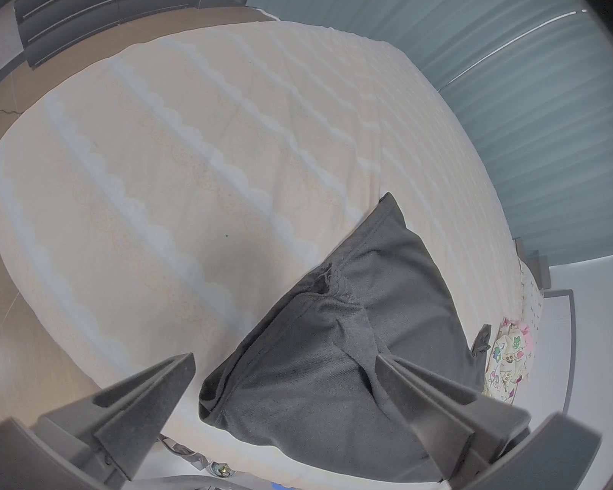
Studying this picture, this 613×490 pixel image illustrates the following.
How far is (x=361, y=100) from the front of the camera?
29.4 centimetres

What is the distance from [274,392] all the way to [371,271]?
5.54 inches

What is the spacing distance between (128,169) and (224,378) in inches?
6.69

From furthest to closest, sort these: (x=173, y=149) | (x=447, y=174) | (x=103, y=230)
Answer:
1. (x=447, y=174)
2. (x=173, y=149)
3. (x=103, y=230)

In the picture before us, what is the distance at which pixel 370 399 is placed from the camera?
158 millimetres

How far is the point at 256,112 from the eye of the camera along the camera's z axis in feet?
0.603

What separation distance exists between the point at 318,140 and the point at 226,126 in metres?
0.102

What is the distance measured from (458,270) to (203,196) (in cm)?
42.3

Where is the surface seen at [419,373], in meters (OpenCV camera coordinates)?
(0.047, 0.050, 0.065)

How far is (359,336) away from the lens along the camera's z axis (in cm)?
16.9

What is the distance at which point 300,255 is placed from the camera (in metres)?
0.166

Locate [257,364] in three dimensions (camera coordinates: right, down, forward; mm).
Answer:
(-34, 85, 123)

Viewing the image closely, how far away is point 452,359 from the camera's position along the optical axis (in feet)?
0.860

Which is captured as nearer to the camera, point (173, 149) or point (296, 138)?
point (173, 149)

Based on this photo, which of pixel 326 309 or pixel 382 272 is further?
pixel 382 272

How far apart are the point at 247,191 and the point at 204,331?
11.3cm

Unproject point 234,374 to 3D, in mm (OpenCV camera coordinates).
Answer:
(-48, 89, 112)

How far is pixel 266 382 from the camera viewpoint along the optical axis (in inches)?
4.78

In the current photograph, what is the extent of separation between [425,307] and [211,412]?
26.0 cm

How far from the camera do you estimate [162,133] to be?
0.129 meters

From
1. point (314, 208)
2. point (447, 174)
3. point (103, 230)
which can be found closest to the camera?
point (103, 230)

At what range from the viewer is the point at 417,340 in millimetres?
215

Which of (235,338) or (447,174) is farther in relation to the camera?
(447,174)
